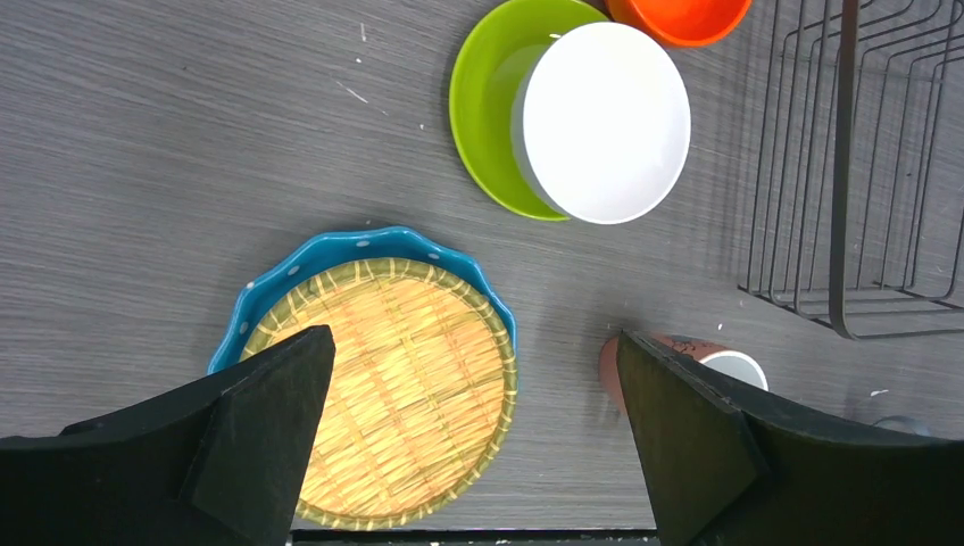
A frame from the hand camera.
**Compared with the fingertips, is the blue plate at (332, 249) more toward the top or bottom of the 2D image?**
Top.

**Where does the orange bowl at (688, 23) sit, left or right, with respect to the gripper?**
Right.

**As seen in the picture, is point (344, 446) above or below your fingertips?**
Below.

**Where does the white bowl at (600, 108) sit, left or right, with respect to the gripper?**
Right.

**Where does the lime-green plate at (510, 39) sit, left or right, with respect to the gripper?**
Right.

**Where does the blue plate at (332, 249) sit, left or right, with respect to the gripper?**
Left.

